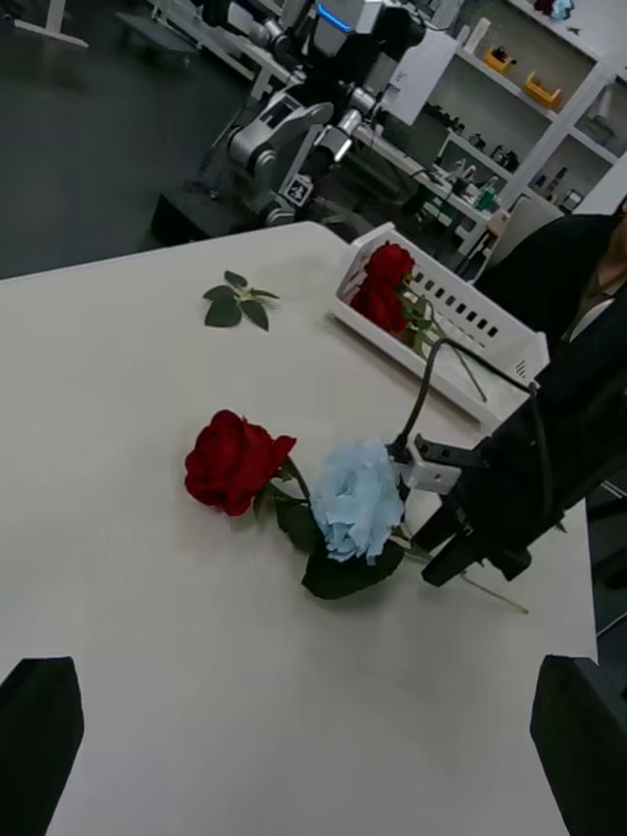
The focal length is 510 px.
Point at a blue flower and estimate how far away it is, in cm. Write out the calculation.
Position in the image: (355, 500)
Endpoints: (347, 445), (365, 557)
Size in the image = √((365 − 347)² + (557 − 445)²) = 113 px
Physical size ≈ 10.0 cm
Distance = focal length × physical size ÷ size in the image = 510 × 10.0 ÷ 113 = 45.1 cm
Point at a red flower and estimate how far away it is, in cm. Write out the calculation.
Position in the image: (227, 463)
Endpoints: (196, 442), (267, 481)
Size in the image = √((267 − 196)² + (481 − 442)²) = 81 px
Physical size ≈ 7.0 cm
Distance = focal length × physical size ÷ size in the image = 510 × 7.0 ÷ 81 = 44.1 cm
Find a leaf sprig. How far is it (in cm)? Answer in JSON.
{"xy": [227, 306], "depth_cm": 67.0}
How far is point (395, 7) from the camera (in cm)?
182.6
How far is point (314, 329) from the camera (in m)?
0.762
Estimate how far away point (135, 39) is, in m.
4.728
